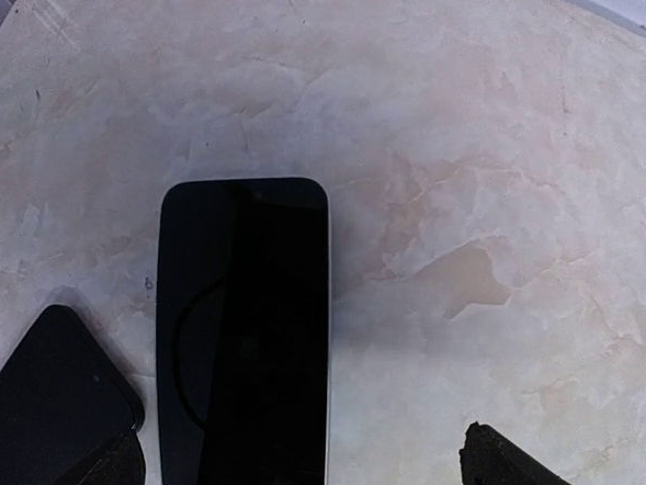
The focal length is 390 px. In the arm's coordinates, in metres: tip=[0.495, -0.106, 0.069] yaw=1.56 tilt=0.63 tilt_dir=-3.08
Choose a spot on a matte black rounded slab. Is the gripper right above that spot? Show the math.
Matte black rounded slab: at (44, 421)
Spot straight below the gripper: (306, 418)
Error right in the picture ~ -0.124 m
Error up in the picture ~ -0.012 m
Picture right, in the arm's axes = (cos(yaw), sin(yaw)) = (cos(1.56), sin(1.56)) = (0.011, 1.000)
Picture up, in the arm's axes = (-sin(yaw), cos(yaw)) = (-1.000, 0.011)
Move = error right * picture right + error up * picture up = -0.124 * (0.011, 1.000) + (-0.012) * (-1.000, 0.011) = (0.011, -0.124) m
New position = tip + move = (0.495, -0.106) + (0.011, -0.124) = (0.506, -0.230) m
Length of the move = sqrt(0.011**2 + (-0.124)**2) = 0.124 m
Lined up (within 0.02 m)? 0.124 >= 0.02, so no
